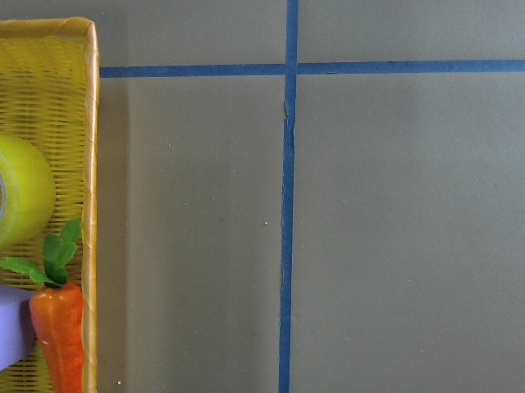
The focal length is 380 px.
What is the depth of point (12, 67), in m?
0.346
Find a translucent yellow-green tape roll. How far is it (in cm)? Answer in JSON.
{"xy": [28, 190], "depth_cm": 32.8}
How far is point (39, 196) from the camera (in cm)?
34.0
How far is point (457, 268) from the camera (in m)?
0.334
